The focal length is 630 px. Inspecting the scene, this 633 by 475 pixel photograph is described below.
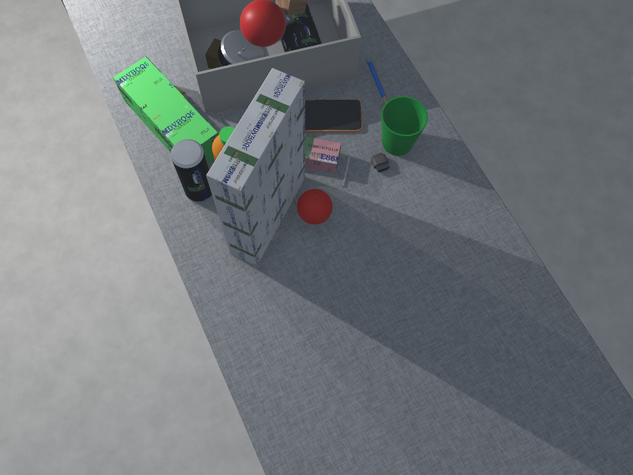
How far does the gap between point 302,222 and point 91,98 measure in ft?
4.005

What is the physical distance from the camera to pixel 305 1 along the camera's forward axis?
116.7 cm

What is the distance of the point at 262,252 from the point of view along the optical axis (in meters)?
1.074

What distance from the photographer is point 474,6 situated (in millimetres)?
2191

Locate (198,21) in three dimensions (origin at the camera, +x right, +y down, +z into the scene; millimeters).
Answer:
(-234, -427, 1244)

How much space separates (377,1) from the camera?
7.194ft

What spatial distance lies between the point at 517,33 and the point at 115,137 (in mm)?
1386

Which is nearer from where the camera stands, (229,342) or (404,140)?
(229,342)

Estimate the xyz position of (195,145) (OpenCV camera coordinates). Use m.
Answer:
(-0.196, -0.149, 1.016)

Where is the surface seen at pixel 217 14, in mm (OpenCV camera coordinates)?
(-195, -440, 1242)

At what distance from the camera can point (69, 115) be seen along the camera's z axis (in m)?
1.998

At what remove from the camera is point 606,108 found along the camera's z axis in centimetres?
204.1

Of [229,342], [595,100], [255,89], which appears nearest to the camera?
[229,342]

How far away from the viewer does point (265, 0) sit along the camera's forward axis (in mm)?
1122

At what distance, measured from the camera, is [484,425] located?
0.988 meters

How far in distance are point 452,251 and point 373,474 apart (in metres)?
0.395

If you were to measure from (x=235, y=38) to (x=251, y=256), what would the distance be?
420 mm

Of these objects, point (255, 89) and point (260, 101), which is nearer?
point (260, 101)

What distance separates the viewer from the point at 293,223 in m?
1.113

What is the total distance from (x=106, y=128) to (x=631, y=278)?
1.650 meters

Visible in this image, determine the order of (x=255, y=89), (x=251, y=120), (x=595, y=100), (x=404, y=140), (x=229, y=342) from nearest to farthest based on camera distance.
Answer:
1. (x=251, y=120)
2. (x=229, y=342)
3. (x=404, y=140)
4. (x=255, y=89)
5. (x=595, y=100)

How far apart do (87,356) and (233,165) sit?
1.108m
